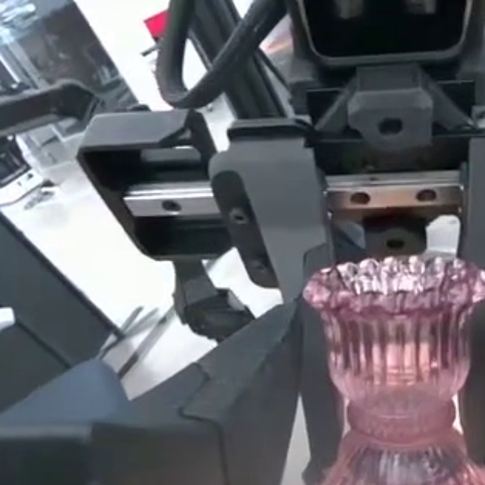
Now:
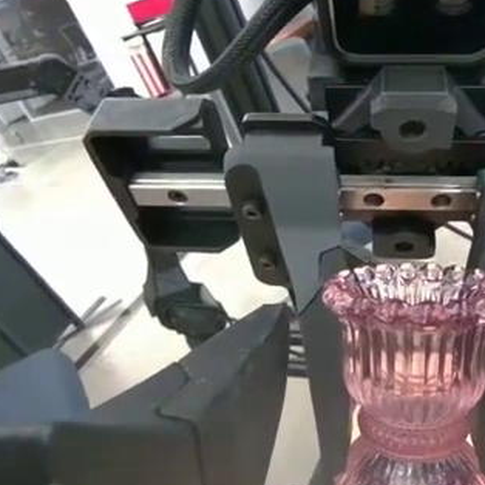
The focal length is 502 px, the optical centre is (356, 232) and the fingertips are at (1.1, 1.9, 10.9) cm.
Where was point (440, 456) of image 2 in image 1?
[427, 444]
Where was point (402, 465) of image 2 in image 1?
[389, 456]
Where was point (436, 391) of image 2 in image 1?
[415, 380]
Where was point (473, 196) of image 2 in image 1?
[457, 190]
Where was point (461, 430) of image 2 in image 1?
[444, 417]
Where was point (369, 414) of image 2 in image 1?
[355, 406]
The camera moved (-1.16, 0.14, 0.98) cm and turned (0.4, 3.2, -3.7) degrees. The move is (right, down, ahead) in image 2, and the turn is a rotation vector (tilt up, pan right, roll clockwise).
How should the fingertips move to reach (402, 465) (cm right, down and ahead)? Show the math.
In image 1: (389, 456)
Lens distortion: small
With the camera's turn undone = (389, 456) rotated by (-0.4, -3.2, 3.7) degrees = (346, 461)
Disparity in x = 346 − 402 = -56 px
Pixels from centre = 346 − 356 = -10 px
Depth = (focal length × move right − pixels from centre × move ahead) ÷ disparity = (502 × (-1.16) − (-10) × 0.98) ÷ (-56) = (-582.32 − (-9.8)) ÷ (-56) = -572.52 ÷ (-56) = 10.2 cm
Right of the camera = (x − centre x) × depth ÷ focal length = (402 − 356) × 10.2 ÷ 502 = 0.9 cm
Down from the camera = (y − centre y) × depth ÷ focal length = (465 − 232) × 10.2 ÷ 502 = 4.7 cm
Offset = (right, down, depth) − fingertips = (0.9, 4.7, 10.2) − (1.1, 1.9, 10.9) = (-0.2, 2.8, -0.7) cm
Between the fingers? no
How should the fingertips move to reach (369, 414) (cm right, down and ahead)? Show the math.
In image 1: (355, 406)
Lens distortion: small
With the camera's turn undone = (355, 406) rotated by (-0.4, -3.2, 3.7) degrees = (316, 409)
Disparity in x = 316 − 369 = -53 px
Pixels from centre = 316 − 356 = -40 px
Depth = (focal length × move right − pixels from centre × move ahead) ÷ disparity = (502 × (-1.16) − (-40) × 0.98) ÷ (-53) = (-582.32 − (-39.2)) ÷ (-53) = -543.12 ÷ (-53) = 10.2 cm
Right of the camera = (x − centre x) × depth ÷ focal length = (369 − 356) × 10.2 ÷ 502 = 0.3 cm
Down from the camera = (y − centre y) × depth ÷ focal length = (414 − 232) × 10.2 ÷ 502 = 3.7 cm
Offset = (right, down, depth) − fingertips = (0.3, 3.7, 10.2) − (1.1, 1.9, 10.9) = (-0.8, 1.8, -0.7) cm
Between the fingers? maybe
